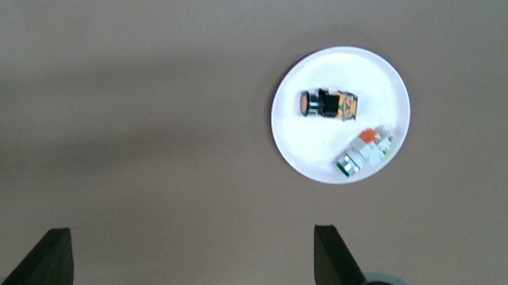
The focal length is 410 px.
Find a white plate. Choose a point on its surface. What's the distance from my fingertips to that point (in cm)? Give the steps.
Where the fingertips would meet: at (192, 234), depth ≈ 16.4 cm
White plate: at (310, 142), depth ≈ 55.8 cm
Forward = object depth - fingertip depth = 55.8 - 16.4 = 39.4 cm
Right of the fingertips ≈ 13.4 cm
Down from the fingertips ≈ 1.8 cm
Distance = sqrt(forward^2 + right^2 + down^2) = sqrt(39.4^2 + 13.4^2 + 1.8^2) = 41.7 cm
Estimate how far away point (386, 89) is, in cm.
54.3
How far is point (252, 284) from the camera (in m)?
0.597
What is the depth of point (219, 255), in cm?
58.8
